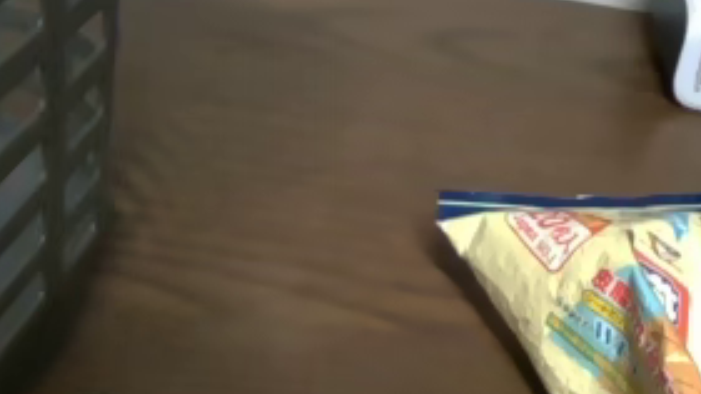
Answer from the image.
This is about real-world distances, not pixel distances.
the point at <138, 66> / the point at <293, 153> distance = 109 mm
camera range to the point at <138, 365> = 308 mm
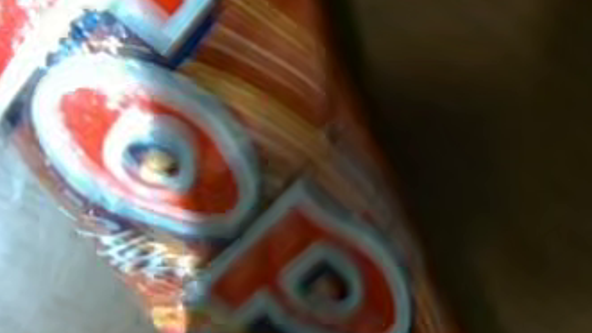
the point at <460, 9> / the point at <331, 274> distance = 47 mm
camera range to the point at <274, 240> = 88 mm
